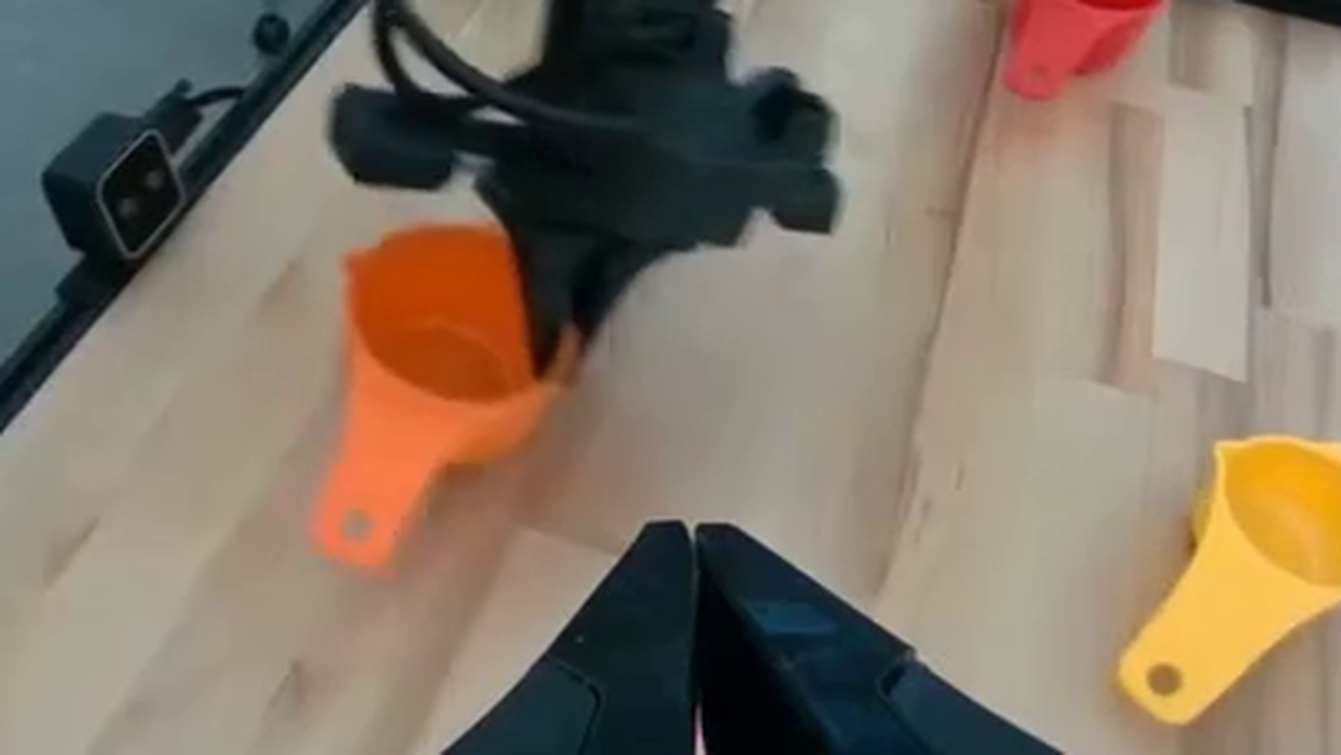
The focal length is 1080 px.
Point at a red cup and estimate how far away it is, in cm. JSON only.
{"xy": [1107, 1], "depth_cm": 60.0}
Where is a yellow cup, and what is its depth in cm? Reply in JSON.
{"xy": [1289, 518], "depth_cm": 41.5}
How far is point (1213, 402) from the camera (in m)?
0.46
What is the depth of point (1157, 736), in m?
0.37
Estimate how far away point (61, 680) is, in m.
0.36
